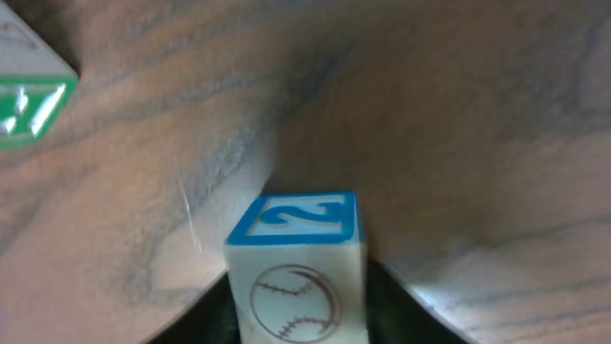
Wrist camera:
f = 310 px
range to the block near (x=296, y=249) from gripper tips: 3.3 cm
